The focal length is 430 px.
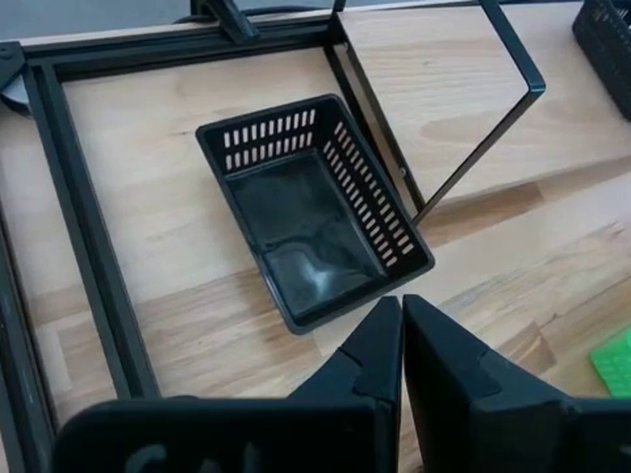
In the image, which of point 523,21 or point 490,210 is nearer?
point 490,210

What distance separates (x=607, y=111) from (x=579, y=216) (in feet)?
0.37

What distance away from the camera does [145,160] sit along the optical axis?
34.2 cm

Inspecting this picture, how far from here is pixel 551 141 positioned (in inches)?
14.76

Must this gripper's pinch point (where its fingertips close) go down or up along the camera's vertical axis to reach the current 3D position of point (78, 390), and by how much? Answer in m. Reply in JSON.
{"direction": "down", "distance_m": 0.075}

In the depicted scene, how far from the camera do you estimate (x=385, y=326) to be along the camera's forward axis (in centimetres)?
8.4

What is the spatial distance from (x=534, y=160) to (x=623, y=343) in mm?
167

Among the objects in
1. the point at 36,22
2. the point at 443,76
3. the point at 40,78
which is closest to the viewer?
the point at 40,78

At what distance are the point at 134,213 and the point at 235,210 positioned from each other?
0.295ft

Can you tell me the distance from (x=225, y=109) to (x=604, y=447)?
376 mm

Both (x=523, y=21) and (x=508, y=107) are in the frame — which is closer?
(x=508, y=107)

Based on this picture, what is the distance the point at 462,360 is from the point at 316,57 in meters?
0.40

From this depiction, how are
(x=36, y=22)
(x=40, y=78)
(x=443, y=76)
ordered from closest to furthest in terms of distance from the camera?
(x=40, y=78) < (x=443, y=76) < (x=36, y=22)

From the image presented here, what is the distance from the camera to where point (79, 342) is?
0.936ft

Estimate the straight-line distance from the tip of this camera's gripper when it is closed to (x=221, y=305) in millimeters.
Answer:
224

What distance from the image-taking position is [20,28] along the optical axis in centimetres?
139.3

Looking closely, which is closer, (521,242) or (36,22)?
(521,242)

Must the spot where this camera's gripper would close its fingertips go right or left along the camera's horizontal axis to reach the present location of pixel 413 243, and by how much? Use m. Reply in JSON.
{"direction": "right", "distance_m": 0.050}

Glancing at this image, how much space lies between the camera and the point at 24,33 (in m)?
1.39

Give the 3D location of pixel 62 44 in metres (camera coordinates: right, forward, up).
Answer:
(-0.191, 0.344, 0.147)

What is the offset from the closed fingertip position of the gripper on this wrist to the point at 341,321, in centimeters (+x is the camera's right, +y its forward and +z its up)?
(-0.2, 21.5, -4.4)

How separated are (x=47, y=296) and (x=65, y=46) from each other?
0.19m

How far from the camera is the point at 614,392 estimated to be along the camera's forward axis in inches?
13.08

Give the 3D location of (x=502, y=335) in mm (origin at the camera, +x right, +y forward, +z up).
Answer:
(158, 342, -84)

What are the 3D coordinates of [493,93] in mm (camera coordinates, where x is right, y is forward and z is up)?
(167, 383, 134)

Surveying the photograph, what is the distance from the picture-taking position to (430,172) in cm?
33.4

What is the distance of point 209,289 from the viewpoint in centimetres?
31.4
